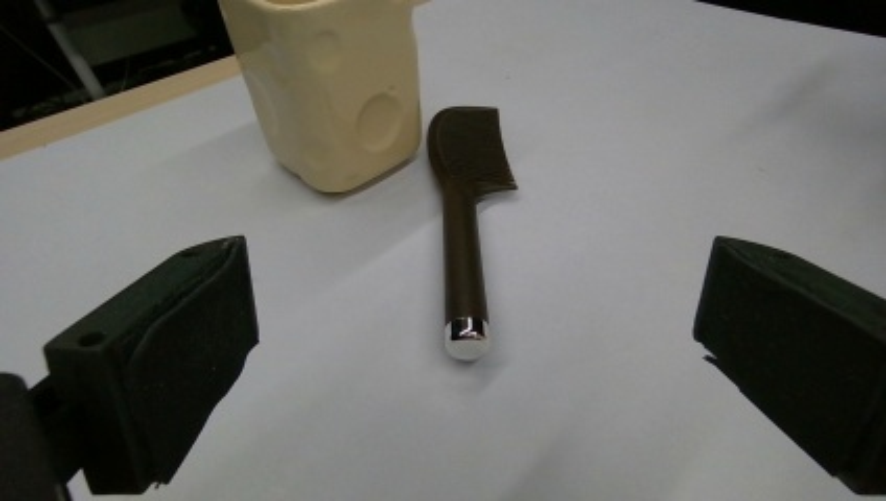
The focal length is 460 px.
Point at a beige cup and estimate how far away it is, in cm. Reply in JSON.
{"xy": [327, 53], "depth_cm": 21.1}
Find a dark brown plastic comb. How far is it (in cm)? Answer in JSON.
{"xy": [467, 149], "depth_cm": 29.1}
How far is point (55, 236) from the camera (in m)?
0.256
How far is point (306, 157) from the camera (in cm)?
25.3
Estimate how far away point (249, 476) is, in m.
0.164
